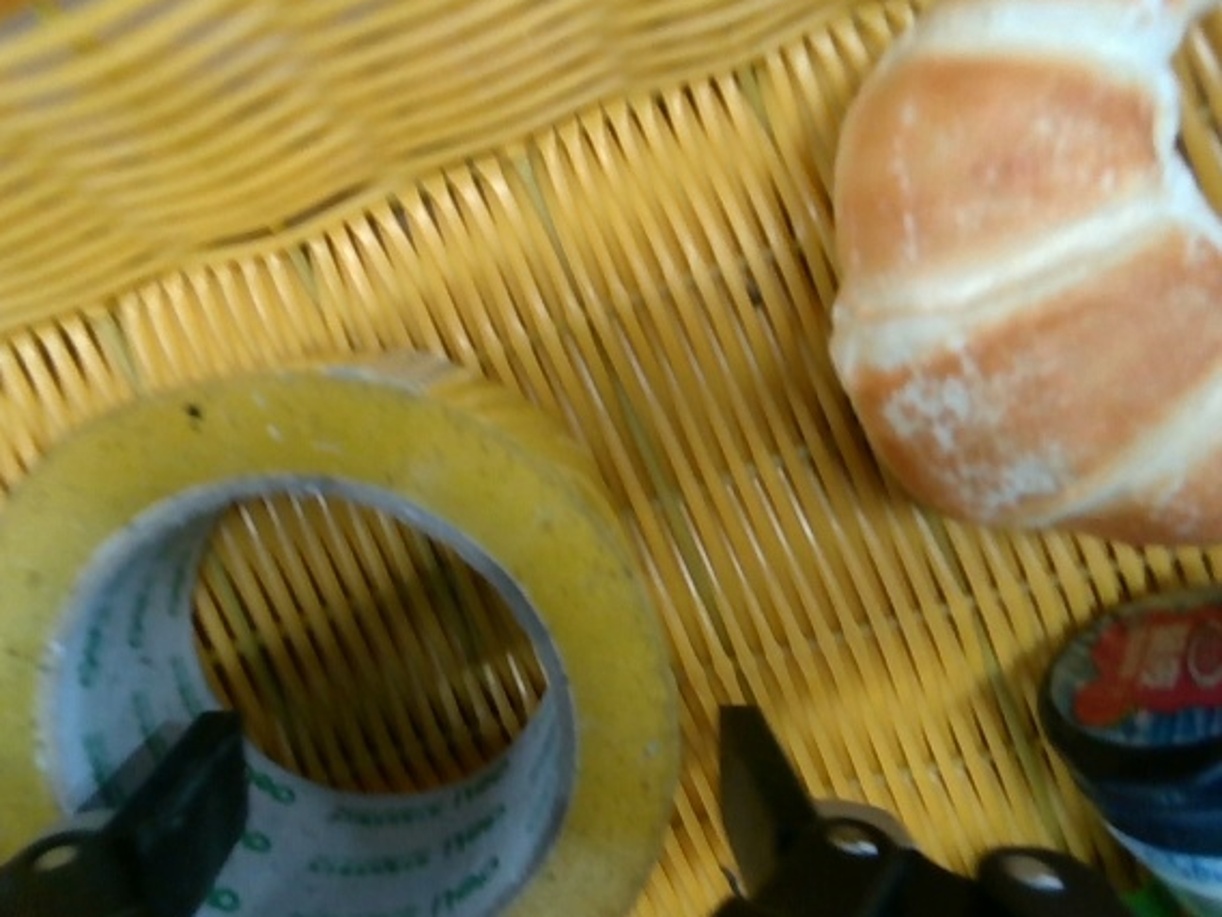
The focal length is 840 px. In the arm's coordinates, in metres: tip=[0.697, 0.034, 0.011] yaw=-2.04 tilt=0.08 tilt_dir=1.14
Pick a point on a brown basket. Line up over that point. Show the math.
Brown basket: pixel (513, 136)
Where the gripper would land: (489, 702)
Offset right in the picture ≈ 0.007 m
Offset up in the picture ≈ 0.111 m
Picture right, in the arm's axes = (cos(yaw), sin(yaw)) = (cos(-2.04), sin(-2.04)) = (-0.452, -0.892)
Picture up, in the arm's axes = (-sin(yaw), cos(yaw)) = (0.892, -0.452)
Move = offset right · picture right + offset up · picture up = 0.007 · (-0.452, -0.892) + 0.111 · (0.892, -0.452) = (0.096, -0.056) m
Goal = tip + move = (0.697, 0.034) + (0.096, -0.056) = (0.793, -0.022) m
Length of the move = √(0.096² + (-0.056)²) = 0.111 m
Lined up before moving (within 0.02 m)? 0.111 ≥ 0.02, so no
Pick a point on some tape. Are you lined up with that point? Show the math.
Tape: pixel (67, 651)
Where the gripper would land: (489, 702)
Offset right in the picture ≈ -0.060 m
Offset up in the picture ≈ 0.028 m
Picture right, in the arm's axes = (cos(yaw), sin(yaw)) = (cos(-2.04), sin(-2.04)) = (-0.452, -0.892)
Picture up, in the arm's axes = (-sin(yaw), cos(yaw)) = (0.892, -0.452)
Move = offset right · picture right + offset up · picture up = -0.060 · (-0.452, -0.892) + 0.028 · (0.892, -0.452) = (0.052, 0.041) m
Goal = tip + move = (0.697, 0.034) + (0.052, 0.041) = (0.749, 0.075) m
Length of the move = √(0.052² + 0.041²) = 0.066 m
Lined up (within 0.02 m)? 0.066 ≥ 0.02, so no
